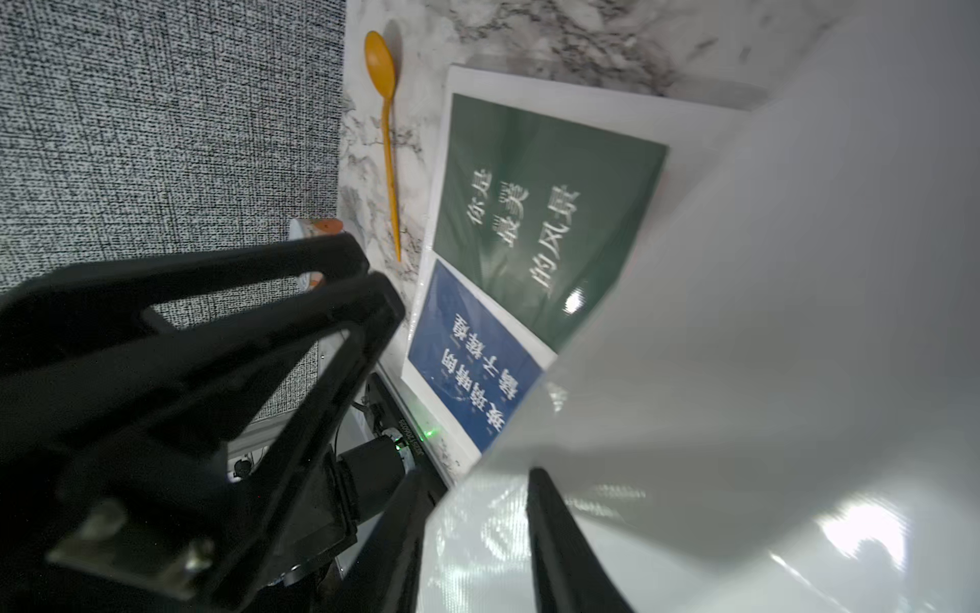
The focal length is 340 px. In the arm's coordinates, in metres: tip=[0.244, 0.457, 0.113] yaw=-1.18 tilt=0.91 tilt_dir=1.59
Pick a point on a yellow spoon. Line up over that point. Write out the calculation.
Yellow spoon: pixel (375, 49)
Where the gripper would land: (634, 399)
Error right in the picture ≈ -0.232 m
Error up in the picture ≈ 0.205 m
Picture right, in the arm's axes = (cos(yaw), sin(yaw)) = (cos(-1.18), sin(-1.18)) = (0.381, -0.925)
Picture up, in the arm's axes = (-sin(yaw), cos(yaw)) = (0.925, 0.381)
Move = error right × picture right + error up × picture up = -0.232 × (0.381, -0.925) + 0.205 × (0.925, 0.381) = (0.101, 0.293) m
Target = tip + move = (0.244, 0.457) + (0.101, 0.293) = (0.345, 0.750) m
Length of the move = √(0.101² + 0.293²) = 0.310 m
Already lined up (within 0.02 m)? 0.310 ≥ 0.02, so no
